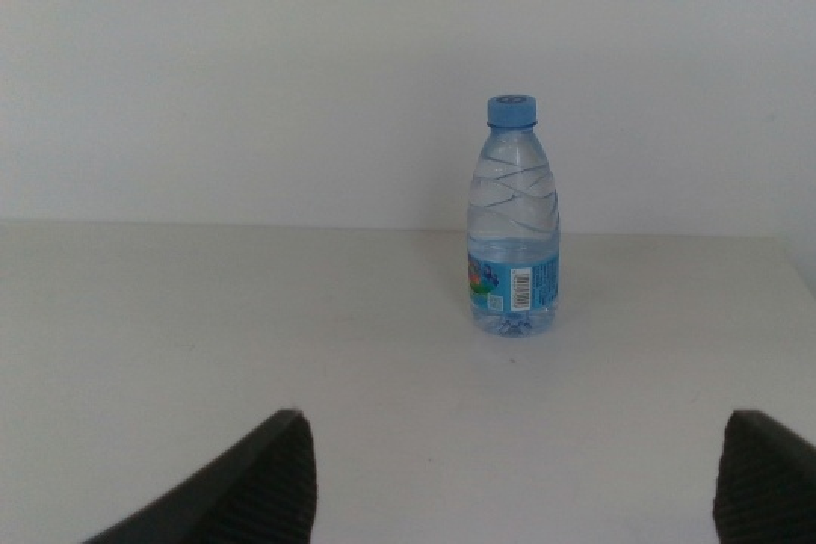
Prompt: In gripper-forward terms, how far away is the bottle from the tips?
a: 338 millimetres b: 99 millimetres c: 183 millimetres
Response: a

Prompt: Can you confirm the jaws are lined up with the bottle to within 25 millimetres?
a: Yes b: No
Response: b

